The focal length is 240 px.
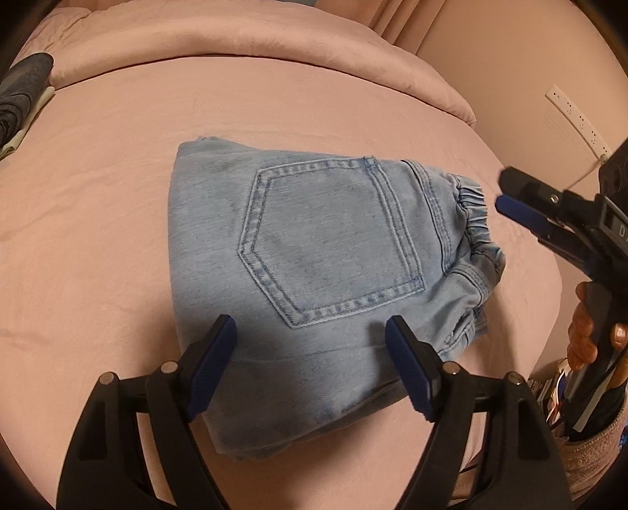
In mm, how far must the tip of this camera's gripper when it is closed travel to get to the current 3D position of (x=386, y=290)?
43

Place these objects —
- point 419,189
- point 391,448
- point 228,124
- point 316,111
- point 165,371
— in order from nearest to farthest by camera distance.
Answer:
point 165,371 → point 391,448 → point 419,189 → point 228,124 → point 316,111

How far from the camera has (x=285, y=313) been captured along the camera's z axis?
0.381 ft

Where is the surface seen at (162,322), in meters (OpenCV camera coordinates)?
(-0.082, 0.036, 0.108)

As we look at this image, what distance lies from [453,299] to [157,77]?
442mm

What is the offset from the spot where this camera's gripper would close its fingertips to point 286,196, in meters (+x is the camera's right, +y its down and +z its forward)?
(-0.016, -0.070, 0.007)

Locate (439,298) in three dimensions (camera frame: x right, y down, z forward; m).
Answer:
(0.076, 0.025, 0.132)

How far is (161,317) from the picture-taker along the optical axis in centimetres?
10.9

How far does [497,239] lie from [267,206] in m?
0.331

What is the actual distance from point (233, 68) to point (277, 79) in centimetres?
7.8

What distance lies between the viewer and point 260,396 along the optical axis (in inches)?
3.73

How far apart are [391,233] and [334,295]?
2.09 inches

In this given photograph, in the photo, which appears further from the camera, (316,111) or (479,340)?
(316,111)

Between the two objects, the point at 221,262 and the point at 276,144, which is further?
the point at 276,144

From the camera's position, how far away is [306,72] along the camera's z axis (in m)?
0.344

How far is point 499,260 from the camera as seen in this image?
0.135 meters

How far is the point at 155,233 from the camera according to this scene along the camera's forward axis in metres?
0.130

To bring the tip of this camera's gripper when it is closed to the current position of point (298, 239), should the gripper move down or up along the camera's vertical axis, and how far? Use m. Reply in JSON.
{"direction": "up", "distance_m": 0.044}

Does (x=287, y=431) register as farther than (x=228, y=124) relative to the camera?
No

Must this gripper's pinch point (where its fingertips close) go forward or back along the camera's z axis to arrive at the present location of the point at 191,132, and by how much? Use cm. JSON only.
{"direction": "forward", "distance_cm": 5.5}

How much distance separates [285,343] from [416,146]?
0.341 m

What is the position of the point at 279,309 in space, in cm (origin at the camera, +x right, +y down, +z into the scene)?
(-1.7, 2.6, 11.6)

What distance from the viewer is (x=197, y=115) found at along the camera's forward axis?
0.658 feet

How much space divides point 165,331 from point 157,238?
0.059 metres

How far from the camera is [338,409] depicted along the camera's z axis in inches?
3.78

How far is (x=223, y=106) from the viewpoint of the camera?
22.1 cm

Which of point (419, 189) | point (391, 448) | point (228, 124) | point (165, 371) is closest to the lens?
point (165, 371)
